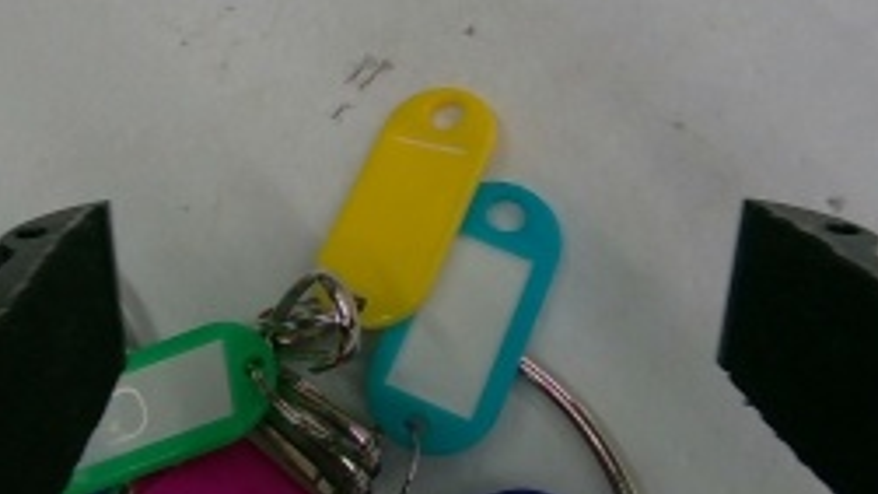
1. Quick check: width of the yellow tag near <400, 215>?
2.0 centimetres
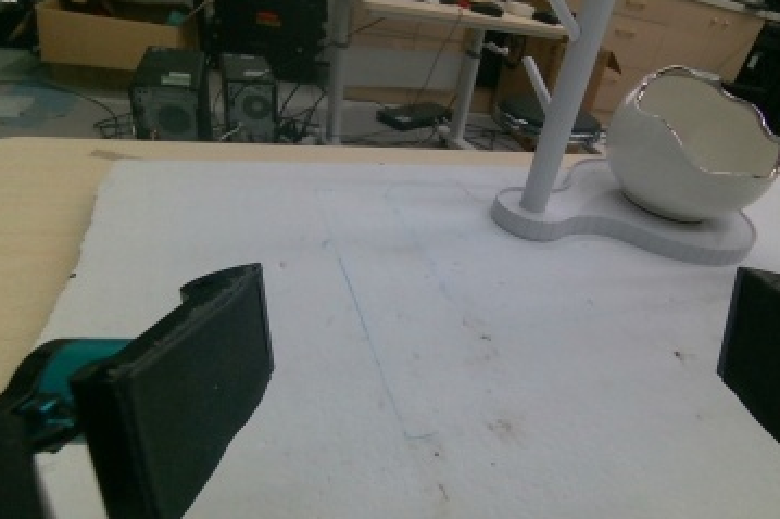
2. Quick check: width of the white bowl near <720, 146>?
12.4 centimetres
